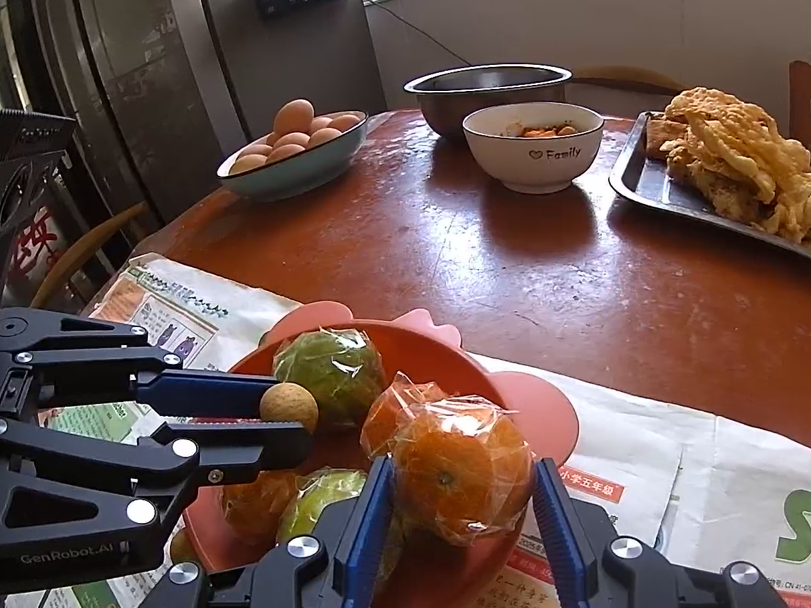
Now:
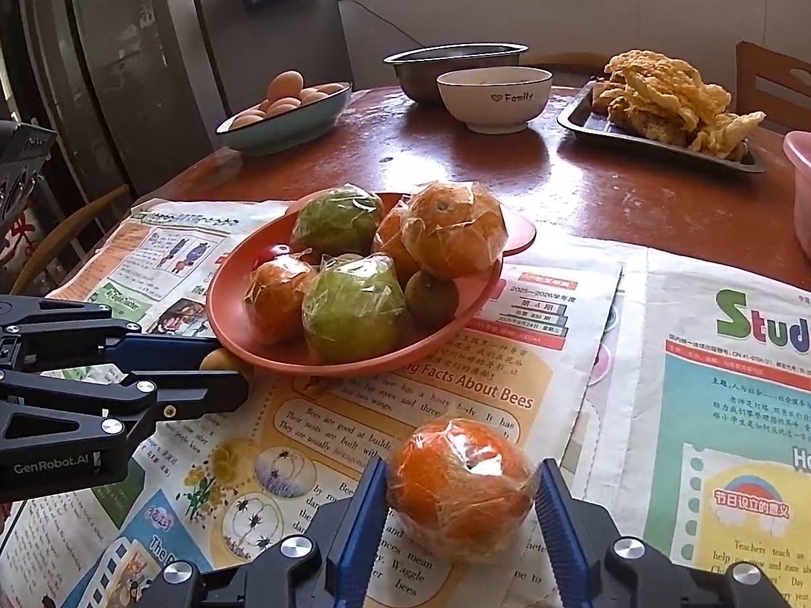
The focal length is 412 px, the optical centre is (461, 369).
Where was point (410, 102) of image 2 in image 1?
[436, 137]
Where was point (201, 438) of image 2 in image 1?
out of view
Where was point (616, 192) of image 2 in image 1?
[680, 305]
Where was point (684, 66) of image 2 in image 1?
[758, 113]
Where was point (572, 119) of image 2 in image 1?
[625, 179]
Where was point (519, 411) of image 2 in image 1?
out of view
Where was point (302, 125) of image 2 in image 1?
[310, 171]
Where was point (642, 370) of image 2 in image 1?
out of view
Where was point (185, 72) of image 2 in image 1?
[196, 90]
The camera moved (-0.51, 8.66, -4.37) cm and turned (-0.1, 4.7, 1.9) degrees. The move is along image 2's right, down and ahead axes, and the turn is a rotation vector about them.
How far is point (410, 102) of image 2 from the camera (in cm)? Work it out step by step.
Same point in image 1: (436, 137)
Lens distortion: too large to triangulate
Depth by eye ≈ 48.7 cm
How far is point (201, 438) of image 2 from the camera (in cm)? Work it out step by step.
Same point in image 1: out of view, so can't triangulate
Depth by eye ≈ 15.8 cm
